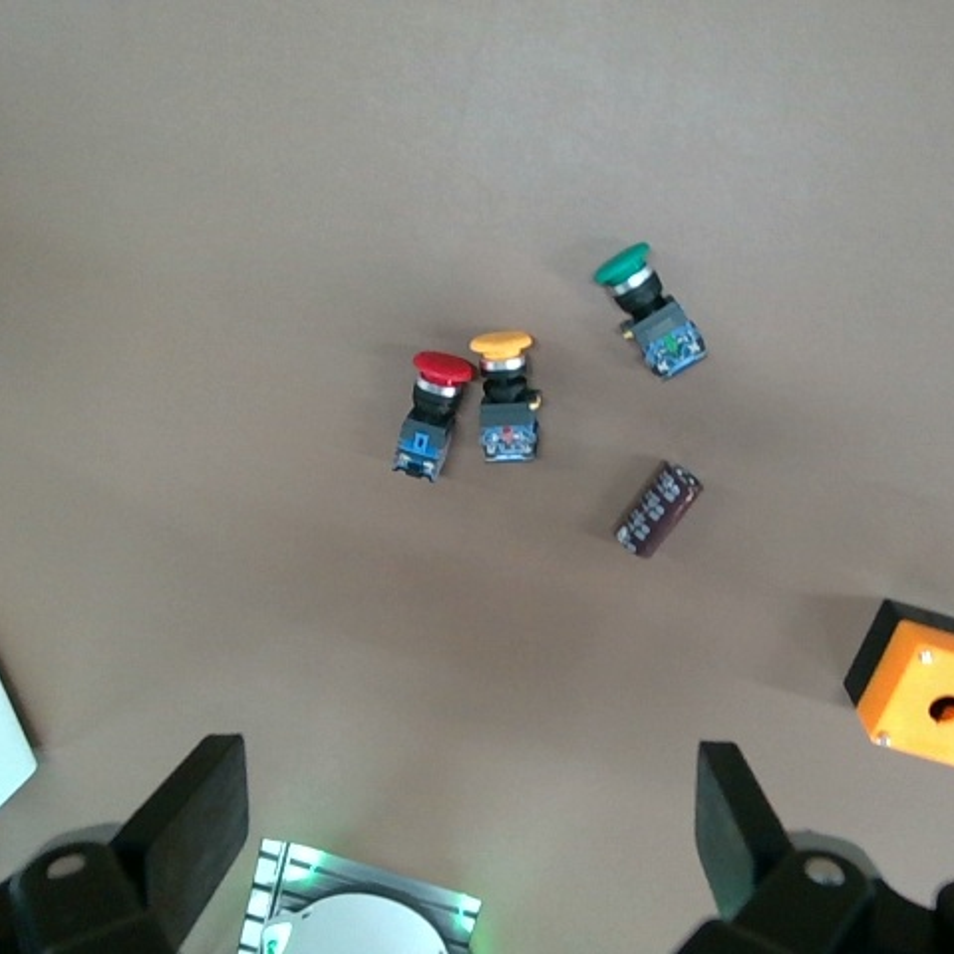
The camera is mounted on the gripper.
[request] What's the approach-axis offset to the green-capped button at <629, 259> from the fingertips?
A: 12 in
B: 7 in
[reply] A
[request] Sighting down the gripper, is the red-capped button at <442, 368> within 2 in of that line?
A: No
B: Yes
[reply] A
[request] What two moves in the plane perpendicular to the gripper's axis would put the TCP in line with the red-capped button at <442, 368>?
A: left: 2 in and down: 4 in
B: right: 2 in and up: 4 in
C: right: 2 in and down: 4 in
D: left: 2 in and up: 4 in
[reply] D
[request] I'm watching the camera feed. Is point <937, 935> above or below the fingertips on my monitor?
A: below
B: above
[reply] A
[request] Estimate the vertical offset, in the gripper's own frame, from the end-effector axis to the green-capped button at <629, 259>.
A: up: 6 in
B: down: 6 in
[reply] A
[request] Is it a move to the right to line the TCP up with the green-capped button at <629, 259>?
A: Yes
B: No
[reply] A
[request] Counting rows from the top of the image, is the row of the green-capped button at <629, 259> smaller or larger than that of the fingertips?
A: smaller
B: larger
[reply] A
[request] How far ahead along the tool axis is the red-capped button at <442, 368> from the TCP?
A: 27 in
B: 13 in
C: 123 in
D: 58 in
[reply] B
